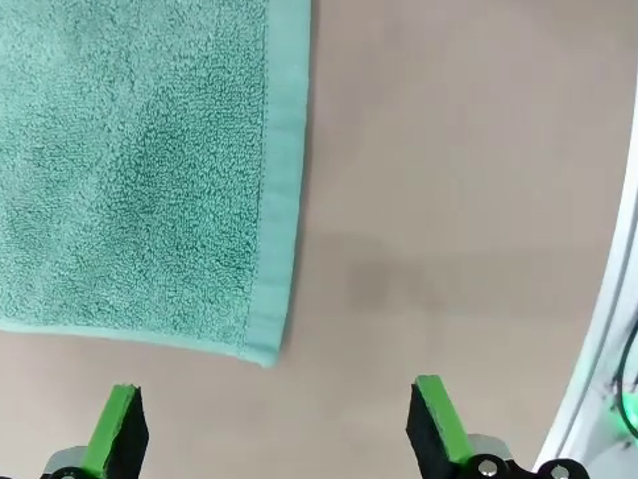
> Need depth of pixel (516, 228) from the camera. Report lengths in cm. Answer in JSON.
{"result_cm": 19.6}
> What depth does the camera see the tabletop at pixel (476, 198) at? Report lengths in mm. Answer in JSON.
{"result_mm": 193}
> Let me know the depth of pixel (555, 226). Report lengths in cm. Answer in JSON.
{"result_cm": 19.4}
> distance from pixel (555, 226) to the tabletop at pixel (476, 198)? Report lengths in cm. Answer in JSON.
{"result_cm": 4.0}
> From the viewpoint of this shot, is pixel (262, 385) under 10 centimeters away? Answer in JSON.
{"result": false}
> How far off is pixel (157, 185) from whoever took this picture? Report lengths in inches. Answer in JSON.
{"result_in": 7.9}
